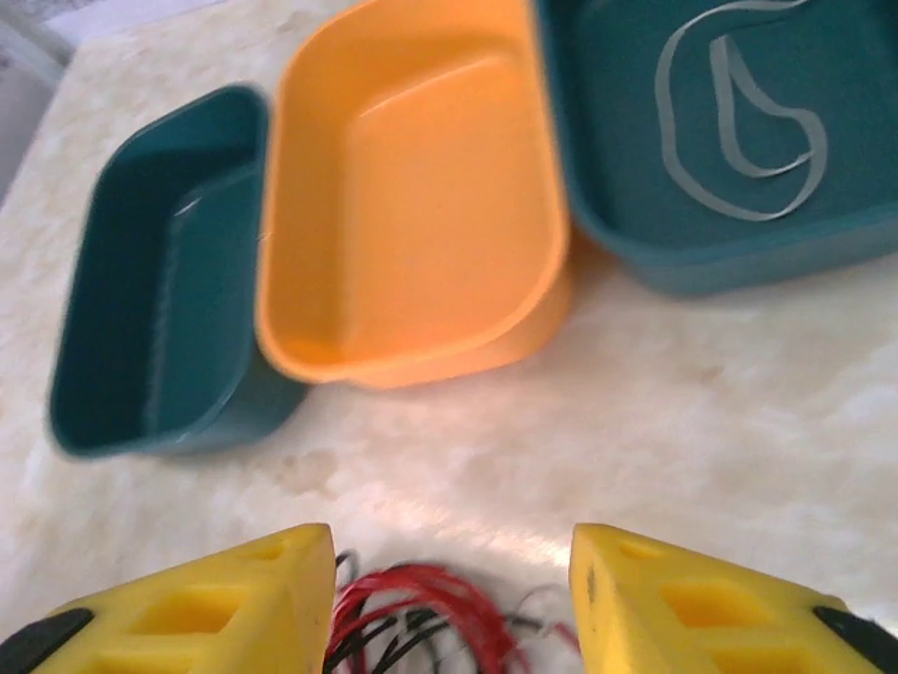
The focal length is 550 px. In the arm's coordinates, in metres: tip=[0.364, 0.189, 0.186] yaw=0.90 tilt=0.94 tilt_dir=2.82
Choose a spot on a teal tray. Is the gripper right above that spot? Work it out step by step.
Teal tray: at (730, 267)
Going straight down, the gripper lands at: (622, 569)
Error right in the image ≈ 0.063 m
Error up in the image ≈ 0.107 m
Image right, in the arm's axes = (cos(yaw), sin(yaw)) = (cos(0.90), sin(0.90)) = (0.622, 0.783)
Image up, in the arm's axes = (-sin(yaw), cos(yaw)) = (-0.783, 0.622)
Move = error right * image right + error up * image up = 0.063 * (0.622, 0.783) + 0.107 * (-0.783, 0.622) = (-0.045, 0.116) m
New position = tip + move = (0.364, 0.189) + (-0.045, 0.116) = (0.319, 0.305) m
Distance to move = sqrt((-0.045)^2 + 0.116^2) = 0.124 m
Lined up (within 0.02 m)? 0.124 >= 0.02, so no
